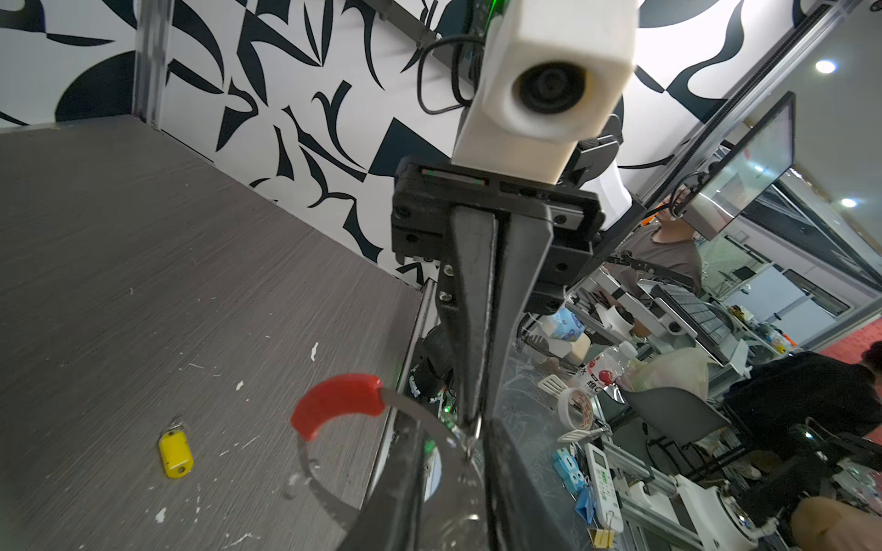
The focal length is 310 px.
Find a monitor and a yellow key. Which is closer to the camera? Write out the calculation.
Monitor: at (758, 161), depth ≈ 54.5 cm
Yellow key: at (176, 452), depth ≈ 32.8 cm
Comparison: 32.8 < 54.5
Answer: yellow key
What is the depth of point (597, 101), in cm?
8.2
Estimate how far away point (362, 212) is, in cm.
76.8
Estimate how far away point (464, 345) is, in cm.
11.2
